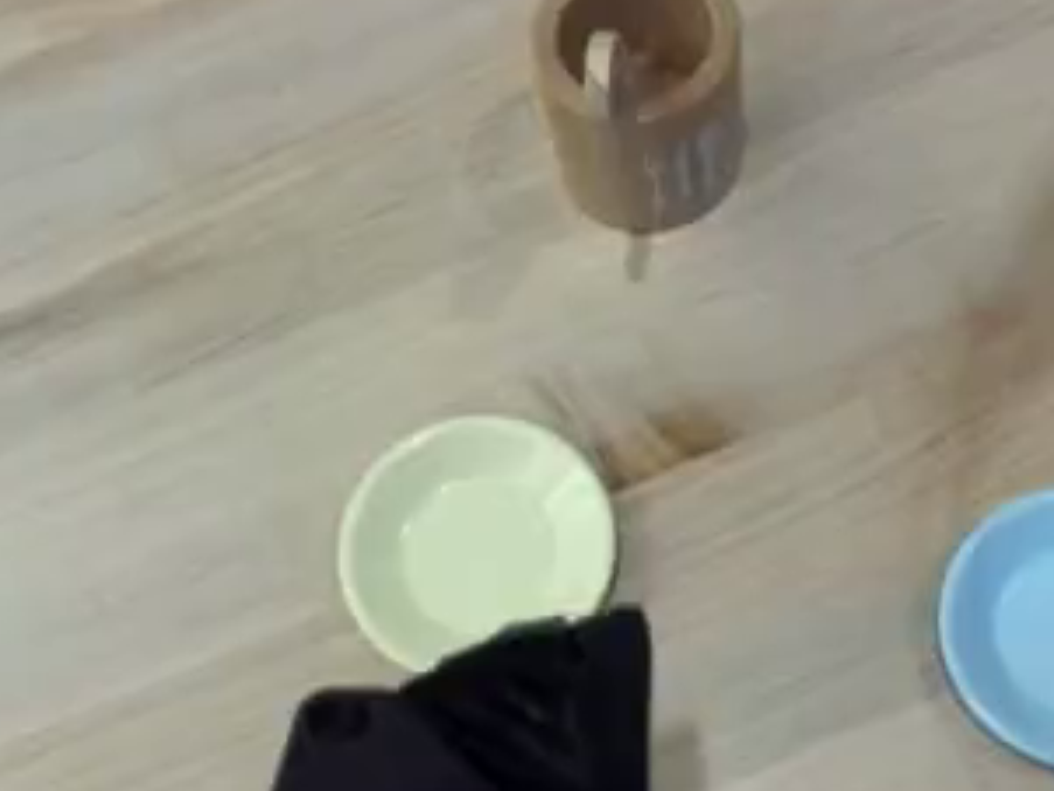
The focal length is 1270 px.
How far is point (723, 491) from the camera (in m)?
0.38
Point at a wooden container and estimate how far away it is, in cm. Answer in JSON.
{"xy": [646, 138], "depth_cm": 35.3}
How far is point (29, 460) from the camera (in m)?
0.39
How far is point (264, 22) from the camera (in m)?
0.43
